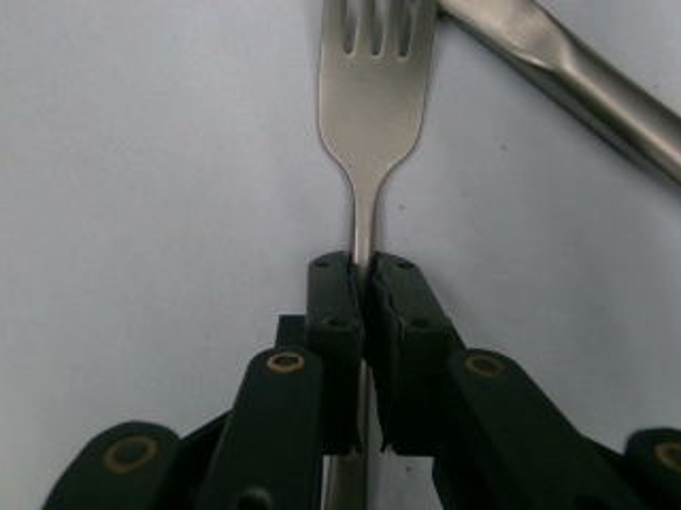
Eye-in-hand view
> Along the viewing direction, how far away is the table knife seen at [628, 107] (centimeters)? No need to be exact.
About 10cm from the camera.
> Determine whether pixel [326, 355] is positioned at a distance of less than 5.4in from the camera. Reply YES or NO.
YES.
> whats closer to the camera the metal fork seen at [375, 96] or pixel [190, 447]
Pixel [190, 447] is nearer the lens.
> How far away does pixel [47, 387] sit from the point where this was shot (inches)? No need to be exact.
The camera is 4in from pixel [47, 387].
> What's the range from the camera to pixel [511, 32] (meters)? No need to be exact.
I'd say 0.10m.
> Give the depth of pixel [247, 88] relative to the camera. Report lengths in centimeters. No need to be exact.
It's roughly 10cm from the lens.
